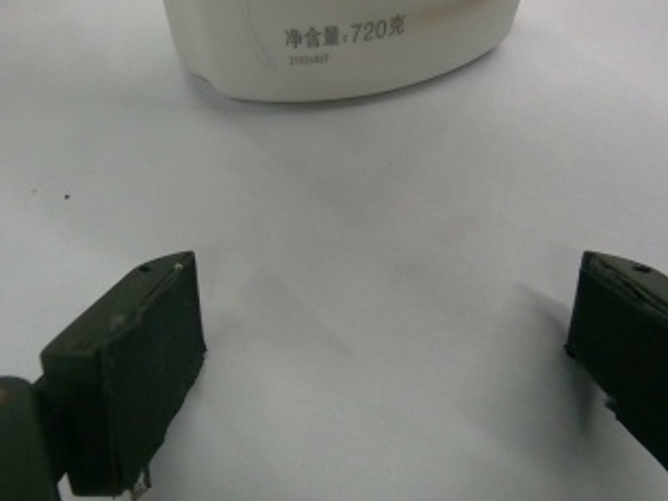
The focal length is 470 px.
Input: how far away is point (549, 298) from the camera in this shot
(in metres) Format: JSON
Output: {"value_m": 0.107}
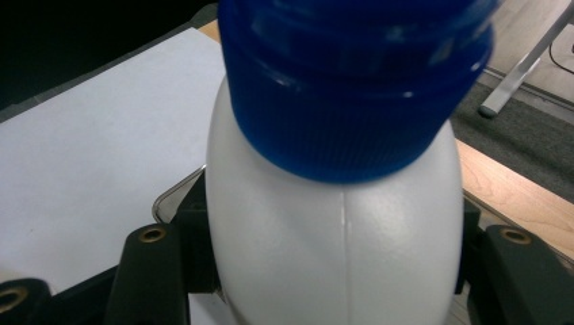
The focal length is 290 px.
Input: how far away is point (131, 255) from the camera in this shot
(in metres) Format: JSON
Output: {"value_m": 0.064}
